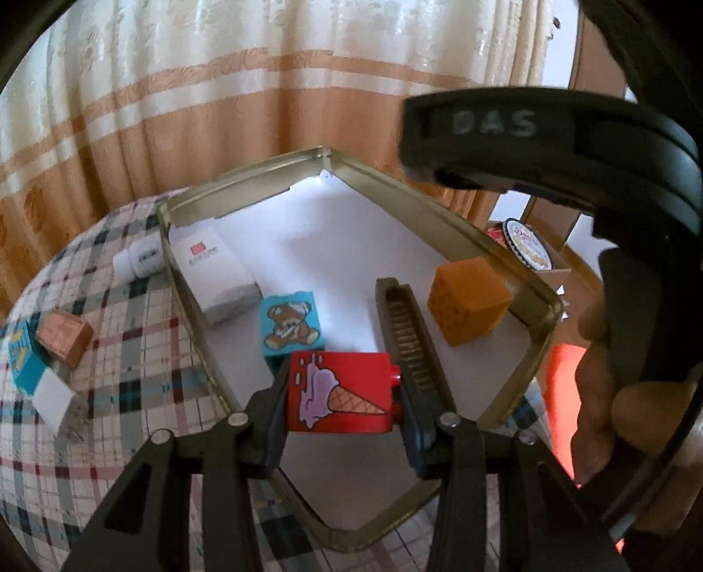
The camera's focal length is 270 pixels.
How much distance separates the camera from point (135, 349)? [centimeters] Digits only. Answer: 15.6
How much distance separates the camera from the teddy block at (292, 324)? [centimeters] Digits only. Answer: 13.9
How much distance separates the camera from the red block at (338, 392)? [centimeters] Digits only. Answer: 9.4
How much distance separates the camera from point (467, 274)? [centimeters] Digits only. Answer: 15.4
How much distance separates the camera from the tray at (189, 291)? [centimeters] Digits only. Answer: 16.0
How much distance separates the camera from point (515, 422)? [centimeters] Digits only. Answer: 13.9
